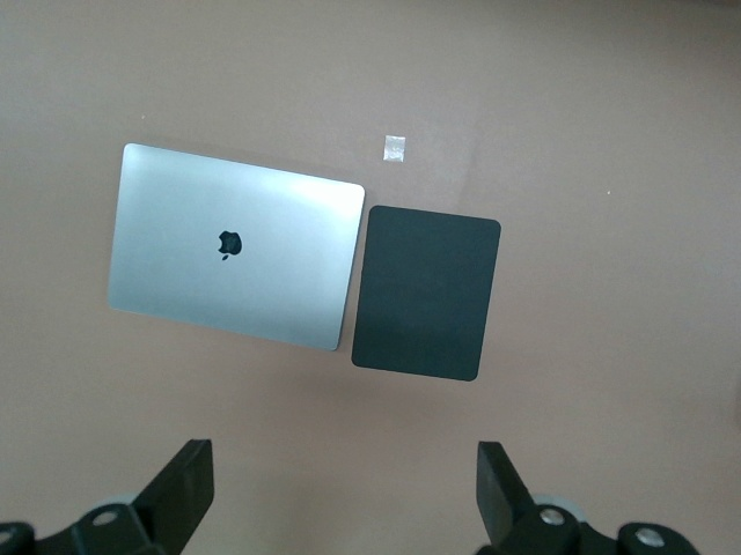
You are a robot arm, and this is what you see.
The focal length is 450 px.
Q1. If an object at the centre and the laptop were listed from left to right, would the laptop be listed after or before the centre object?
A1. before

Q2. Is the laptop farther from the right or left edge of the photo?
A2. right

